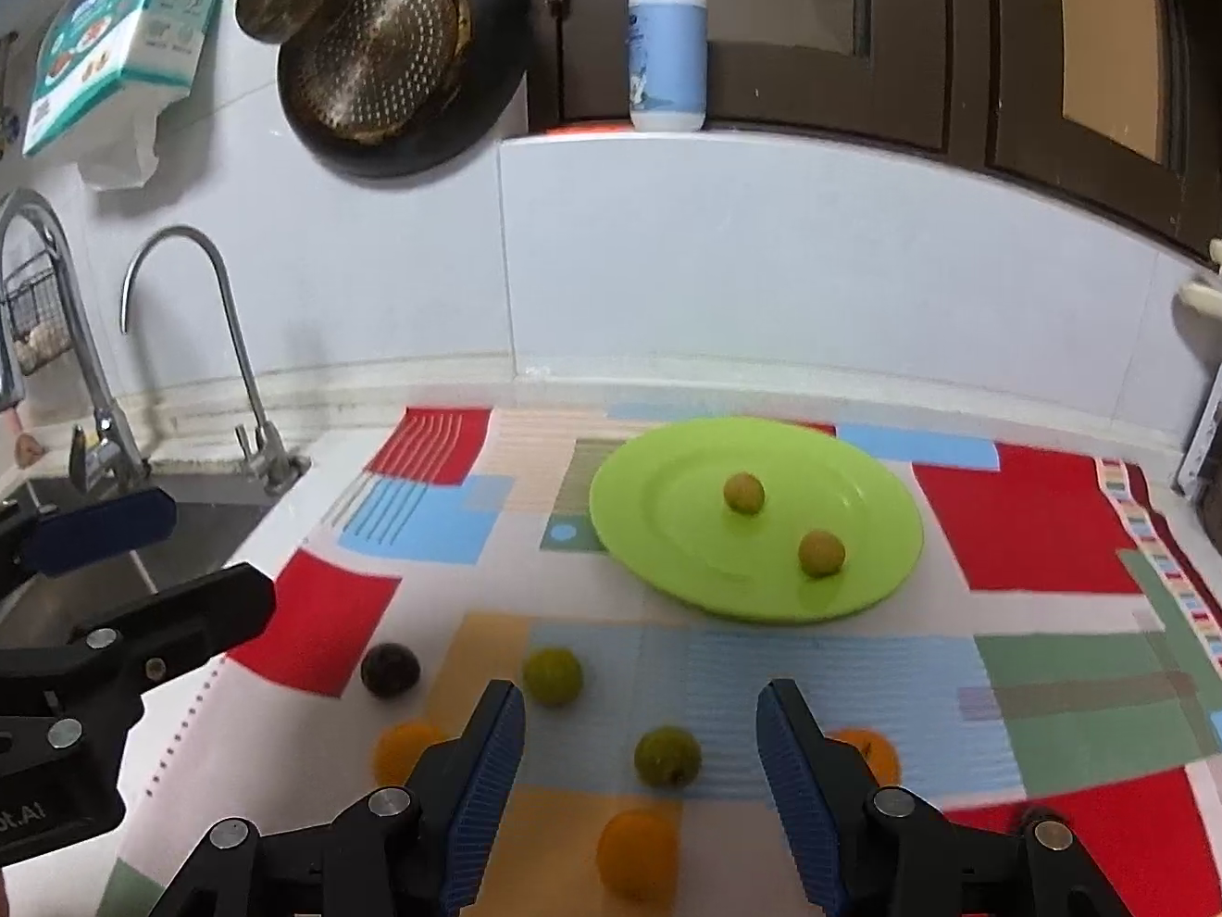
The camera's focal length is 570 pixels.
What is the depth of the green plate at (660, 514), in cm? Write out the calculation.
True size: about 21.4 cm
Edges: (590, 499), (922, 541)
Size in pixels = sqrt((922 - 590)^2 + (541 - 499)^2) = 335 px
Depth = focal length * true size / size in pixels = 570 * 21.4 / 335 = 36.4 cm
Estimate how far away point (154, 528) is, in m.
0.135
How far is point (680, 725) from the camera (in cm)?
25.3
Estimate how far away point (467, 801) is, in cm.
7.9
